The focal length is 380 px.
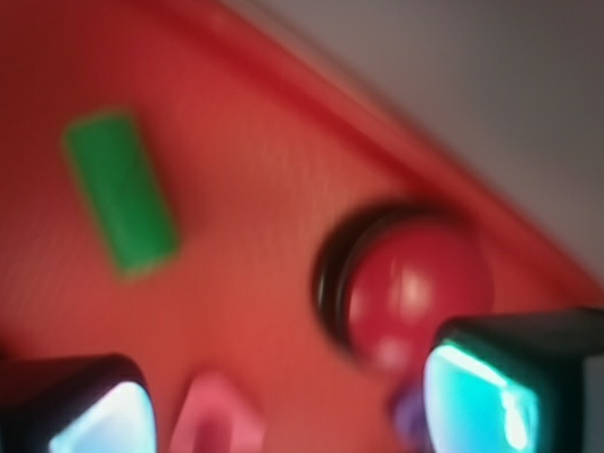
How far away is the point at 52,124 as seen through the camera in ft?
0.474

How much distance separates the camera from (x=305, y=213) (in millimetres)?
165

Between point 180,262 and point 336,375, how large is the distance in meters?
0.092

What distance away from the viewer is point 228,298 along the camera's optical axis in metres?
0.166

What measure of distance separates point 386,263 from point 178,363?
0.105 m

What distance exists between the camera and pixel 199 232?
0.160m

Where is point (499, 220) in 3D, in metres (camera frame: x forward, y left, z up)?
(0.174, -0.092, 0.003)

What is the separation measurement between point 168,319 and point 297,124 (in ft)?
0.334

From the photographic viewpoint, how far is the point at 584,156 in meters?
0.179

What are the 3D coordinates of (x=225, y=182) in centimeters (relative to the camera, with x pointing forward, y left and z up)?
(15.8, 3.2, 1.8)

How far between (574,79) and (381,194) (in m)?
0.110

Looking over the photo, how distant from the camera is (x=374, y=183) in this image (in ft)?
0.548

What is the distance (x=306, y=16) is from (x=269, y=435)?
0.192 metres

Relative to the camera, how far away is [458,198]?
168 mm

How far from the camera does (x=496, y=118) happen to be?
0.556ft

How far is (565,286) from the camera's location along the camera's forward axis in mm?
187

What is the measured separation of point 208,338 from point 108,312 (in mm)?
45

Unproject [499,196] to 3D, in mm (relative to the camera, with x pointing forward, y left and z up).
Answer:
(174, -92, 14)
